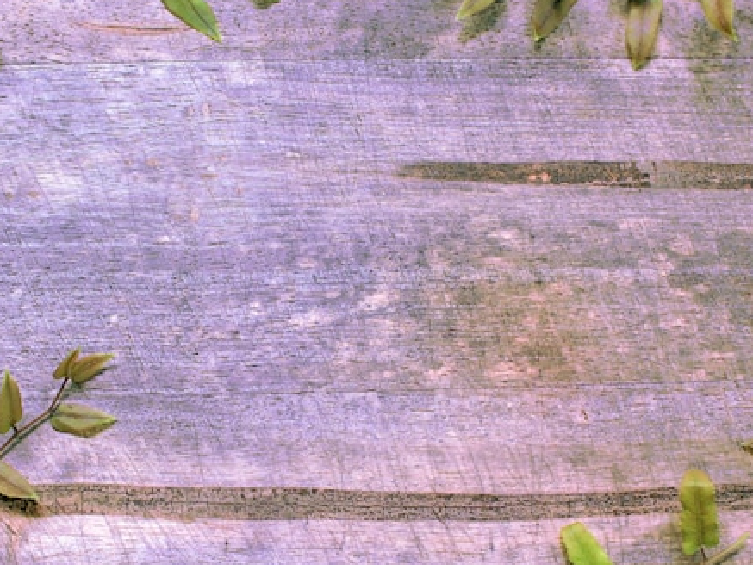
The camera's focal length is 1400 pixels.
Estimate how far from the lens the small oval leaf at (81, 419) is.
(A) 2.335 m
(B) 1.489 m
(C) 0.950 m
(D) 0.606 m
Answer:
(D)
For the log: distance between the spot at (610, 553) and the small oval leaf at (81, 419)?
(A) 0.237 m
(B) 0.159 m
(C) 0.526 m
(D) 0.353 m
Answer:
(A)
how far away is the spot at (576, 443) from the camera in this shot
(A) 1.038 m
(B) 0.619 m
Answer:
(B)
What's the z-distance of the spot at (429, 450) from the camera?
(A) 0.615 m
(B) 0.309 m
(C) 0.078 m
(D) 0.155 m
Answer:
(A)
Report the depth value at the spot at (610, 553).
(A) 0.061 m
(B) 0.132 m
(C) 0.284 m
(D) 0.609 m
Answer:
(D)
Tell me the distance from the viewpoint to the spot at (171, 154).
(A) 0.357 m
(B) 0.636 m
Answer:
(B)
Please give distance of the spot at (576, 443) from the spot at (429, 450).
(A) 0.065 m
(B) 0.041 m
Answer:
(A)
